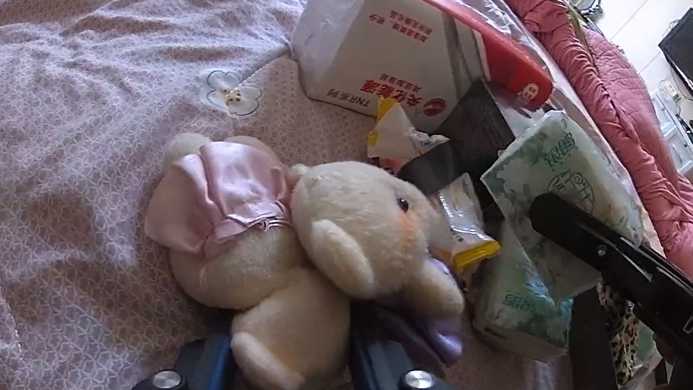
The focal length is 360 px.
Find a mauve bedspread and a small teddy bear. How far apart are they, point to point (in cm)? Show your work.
Mauve bedspread: pixel (7, 120), depth: about 10.6 cm
Small teddy bear: pixel (263, 241), depth: about 10.4 cm
Offset across the image: about 11.6 cm
Depth offset = 10.6 - 10.4 = 0.2 cm
Straight-line distance = sqrt(offset across the image^2 + depth offset^2) = sqrt(11.6^2 + 0.2^2) = 11.6 cm
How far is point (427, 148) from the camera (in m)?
0.17
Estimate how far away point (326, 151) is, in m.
0.18
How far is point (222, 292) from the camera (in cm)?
10.1
